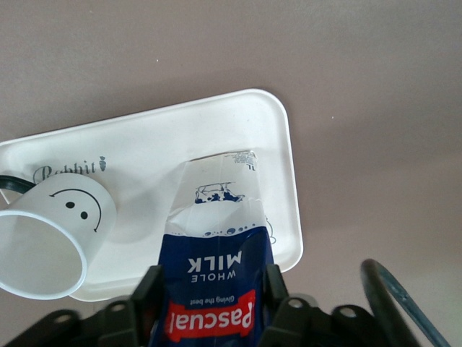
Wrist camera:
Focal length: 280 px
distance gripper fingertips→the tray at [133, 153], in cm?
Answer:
16.8 cm
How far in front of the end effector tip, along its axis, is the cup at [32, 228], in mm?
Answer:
92 mm
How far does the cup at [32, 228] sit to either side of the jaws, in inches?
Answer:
left 6.8 in
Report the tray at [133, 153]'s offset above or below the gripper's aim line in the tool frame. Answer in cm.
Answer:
up 6.7 cm
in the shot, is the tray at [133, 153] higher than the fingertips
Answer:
yes
